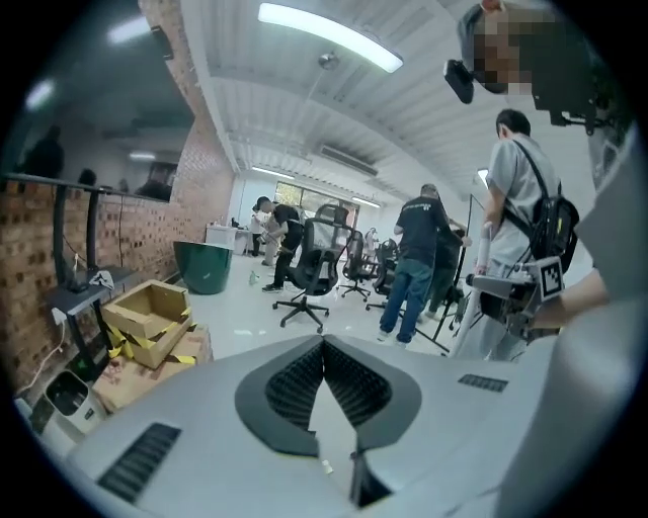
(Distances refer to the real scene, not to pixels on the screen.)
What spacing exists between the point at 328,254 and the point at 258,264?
2.982 m

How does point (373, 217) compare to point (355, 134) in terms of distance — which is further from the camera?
point (373, 217)

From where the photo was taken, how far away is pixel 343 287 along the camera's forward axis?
10.889 feet

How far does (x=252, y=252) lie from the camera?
16.064 feet

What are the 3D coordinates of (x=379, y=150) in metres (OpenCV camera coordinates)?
(1.203, -2.298, 2.867)

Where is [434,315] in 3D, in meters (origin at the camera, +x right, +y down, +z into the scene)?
(2.027, 1.117, 2.338)

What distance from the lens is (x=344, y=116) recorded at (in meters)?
1.881

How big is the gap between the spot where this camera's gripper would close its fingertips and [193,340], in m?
1.043

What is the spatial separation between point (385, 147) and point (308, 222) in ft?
9.164

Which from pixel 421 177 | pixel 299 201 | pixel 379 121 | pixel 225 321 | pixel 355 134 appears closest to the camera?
pixel 225 321

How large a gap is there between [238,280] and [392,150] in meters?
4.042

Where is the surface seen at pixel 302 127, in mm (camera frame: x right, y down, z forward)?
(-452, -2591, 2575)

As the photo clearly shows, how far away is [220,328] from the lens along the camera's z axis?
1.233 meters

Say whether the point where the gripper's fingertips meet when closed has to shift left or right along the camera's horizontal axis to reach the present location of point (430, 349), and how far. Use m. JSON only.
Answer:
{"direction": "right", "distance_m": 1.274}

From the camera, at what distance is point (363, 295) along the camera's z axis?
9.457 feet

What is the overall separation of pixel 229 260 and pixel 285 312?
1009 millimetres

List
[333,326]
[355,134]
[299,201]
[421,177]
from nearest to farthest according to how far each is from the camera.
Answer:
1. [333,326]
2. [355,134]
3. [421,177]
4. [299,201]

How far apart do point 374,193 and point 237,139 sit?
431.0 centimetres

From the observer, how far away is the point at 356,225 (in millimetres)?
5086

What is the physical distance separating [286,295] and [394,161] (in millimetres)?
3768

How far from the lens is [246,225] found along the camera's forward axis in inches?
187.14

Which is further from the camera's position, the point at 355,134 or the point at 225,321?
the point at 355,134

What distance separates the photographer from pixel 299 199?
4.818 metres

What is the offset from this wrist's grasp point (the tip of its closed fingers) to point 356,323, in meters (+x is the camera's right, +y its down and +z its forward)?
(0.425, 0.865, 1.797)

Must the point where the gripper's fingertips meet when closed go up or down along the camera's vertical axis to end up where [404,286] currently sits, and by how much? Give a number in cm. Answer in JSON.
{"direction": "down", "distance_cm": 30.3}

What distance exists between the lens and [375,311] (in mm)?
2383

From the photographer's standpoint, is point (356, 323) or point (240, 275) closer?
point (356, 323)
